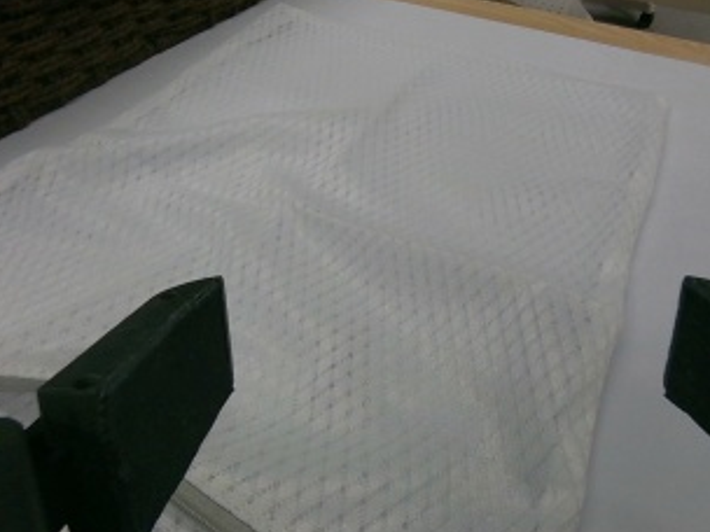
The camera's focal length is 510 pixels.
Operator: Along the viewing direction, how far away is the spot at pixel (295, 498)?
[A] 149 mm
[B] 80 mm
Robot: A
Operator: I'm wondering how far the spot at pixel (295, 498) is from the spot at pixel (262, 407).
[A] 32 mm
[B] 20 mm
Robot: A
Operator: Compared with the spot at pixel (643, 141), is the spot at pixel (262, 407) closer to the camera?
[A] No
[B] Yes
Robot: B
